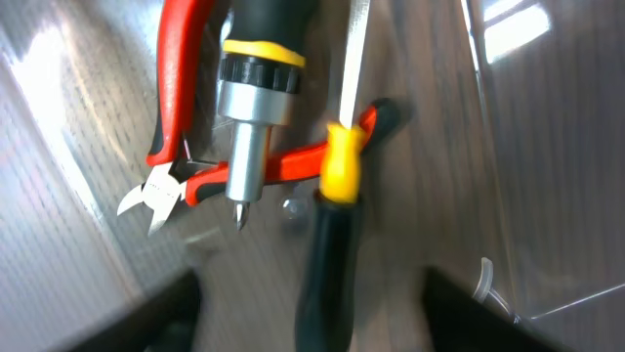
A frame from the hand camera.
Measured from the fingertips, the pliers at (294, 166) is 4.1 cm away.
